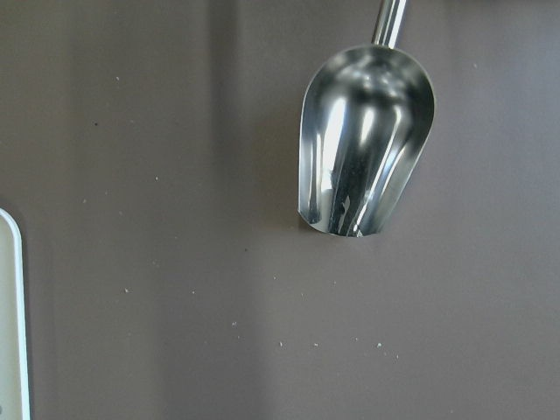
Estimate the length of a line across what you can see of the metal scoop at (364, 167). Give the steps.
Actual size ≈ 14.2 cm
Opposite edges: (362, 235), (370, 45)
Size in the image = √((370 - 362)² + (235 - 45)²) = 190 px
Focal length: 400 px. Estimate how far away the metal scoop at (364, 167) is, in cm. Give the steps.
Depth = focal length × actual size / size in the image = 400 × 14.2 / 190 = 29.9 cm
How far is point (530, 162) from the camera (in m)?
0.330
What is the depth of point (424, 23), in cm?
33.4
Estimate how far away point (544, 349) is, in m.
0.327
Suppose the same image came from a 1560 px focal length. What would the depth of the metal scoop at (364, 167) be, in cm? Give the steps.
Depth = focal length × actual size / size in the image = 1560 × 14.2 / 190 = 116.6 cm
